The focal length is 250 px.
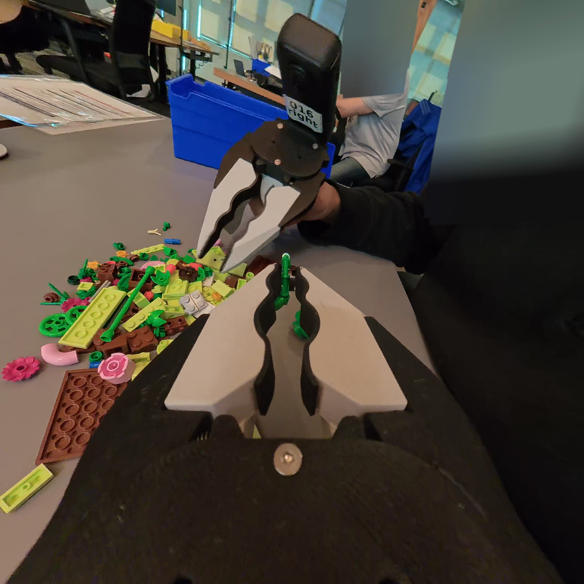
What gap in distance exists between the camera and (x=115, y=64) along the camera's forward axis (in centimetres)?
150.3

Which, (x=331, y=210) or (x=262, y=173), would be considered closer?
(x=262, y=173)

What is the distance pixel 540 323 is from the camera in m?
0.199

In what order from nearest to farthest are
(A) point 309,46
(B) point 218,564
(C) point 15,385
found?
1. (B) point 218,564
2. (C) point 15,385
3. (A) point 309,46

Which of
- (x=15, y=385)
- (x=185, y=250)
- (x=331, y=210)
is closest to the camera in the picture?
(x=15, y=385)

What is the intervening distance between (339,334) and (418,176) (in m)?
2.254

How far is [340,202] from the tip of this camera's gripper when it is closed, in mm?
237

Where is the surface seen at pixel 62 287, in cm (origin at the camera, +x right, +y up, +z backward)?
(-17.6, 0.3, -18.8)

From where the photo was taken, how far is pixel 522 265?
0.220 metres

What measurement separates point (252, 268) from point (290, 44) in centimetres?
17.7

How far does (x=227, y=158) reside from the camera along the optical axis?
9.04 inches

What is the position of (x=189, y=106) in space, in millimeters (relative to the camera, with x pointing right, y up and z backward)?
(-158, 285, -376)

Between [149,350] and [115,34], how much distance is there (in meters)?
2.239

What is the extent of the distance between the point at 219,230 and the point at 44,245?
14.8cm

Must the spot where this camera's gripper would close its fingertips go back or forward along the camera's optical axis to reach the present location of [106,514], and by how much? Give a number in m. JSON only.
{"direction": "back", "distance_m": 0.110}

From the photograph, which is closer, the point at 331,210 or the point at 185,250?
the point at 185,250

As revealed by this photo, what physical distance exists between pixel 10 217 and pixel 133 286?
0.144 metres

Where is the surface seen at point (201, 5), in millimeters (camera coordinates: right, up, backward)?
(-1710, 5405, -4630)

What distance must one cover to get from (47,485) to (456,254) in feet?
1.260

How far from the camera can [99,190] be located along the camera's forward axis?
29.1 centimetres

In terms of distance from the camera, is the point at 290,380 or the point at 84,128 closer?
the point at 290,380

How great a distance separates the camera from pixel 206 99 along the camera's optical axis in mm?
372

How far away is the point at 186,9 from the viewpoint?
458.6cm

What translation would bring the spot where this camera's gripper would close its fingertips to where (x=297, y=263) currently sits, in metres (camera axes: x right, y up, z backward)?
(0.007, 0.023, -0.168)

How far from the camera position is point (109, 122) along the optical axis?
1.473 feet

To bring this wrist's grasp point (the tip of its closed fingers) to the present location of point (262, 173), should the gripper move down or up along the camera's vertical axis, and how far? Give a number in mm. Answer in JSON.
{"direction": "up", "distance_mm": 104}

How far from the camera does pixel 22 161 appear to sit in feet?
0.932
